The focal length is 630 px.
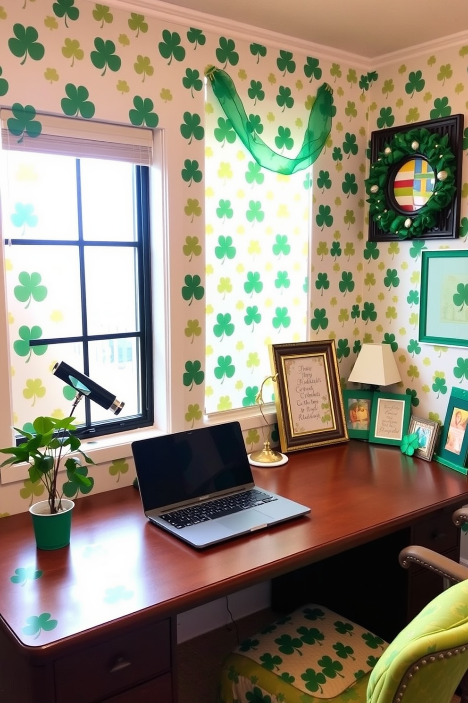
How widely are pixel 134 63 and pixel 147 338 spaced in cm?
90

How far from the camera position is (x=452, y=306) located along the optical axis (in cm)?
244

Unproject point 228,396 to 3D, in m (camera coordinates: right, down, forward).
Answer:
(-0.02, 0.17, 2.43)

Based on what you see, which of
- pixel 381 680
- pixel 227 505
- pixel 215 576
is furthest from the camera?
pixel 227 505

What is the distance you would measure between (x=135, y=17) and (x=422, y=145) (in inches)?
45.1

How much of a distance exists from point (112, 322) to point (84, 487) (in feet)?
2.06

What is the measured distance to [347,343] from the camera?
9.14 ft

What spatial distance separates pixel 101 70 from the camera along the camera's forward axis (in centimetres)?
194

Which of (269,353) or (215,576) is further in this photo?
(269,353)

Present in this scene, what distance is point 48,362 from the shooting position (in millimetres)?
2029

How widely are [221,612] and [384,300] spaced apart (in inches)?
57.0

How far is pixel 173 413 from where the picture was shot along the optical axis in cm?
222

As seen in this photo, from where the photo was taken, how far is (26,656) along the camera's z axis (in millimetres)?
1254

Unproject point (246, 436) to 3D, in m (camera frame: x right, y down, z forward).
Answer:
(0.05, 0.33, 2.46)

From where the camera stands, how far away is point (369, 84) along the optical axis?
2.68 m

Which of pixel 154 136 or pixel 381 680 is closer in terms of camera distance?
pixel 381 680

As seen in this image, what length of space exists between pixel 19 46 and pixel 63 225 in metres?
0.52

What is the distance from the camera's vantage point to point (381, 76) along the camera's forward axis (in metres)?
2.63

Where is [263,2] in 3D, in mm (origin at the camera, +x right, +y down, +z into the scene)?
(95, -1120, 2035)

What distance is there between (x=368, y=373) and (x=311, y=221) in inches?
26.2

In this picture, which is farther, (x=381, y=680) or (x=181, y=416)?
(x=181, y=416)

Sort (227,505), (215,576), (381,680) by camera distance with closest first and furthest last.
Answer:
1. (381,680)
2. (215,576)
3. (227,505)

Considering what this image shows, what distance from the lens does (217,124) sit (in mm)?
2248
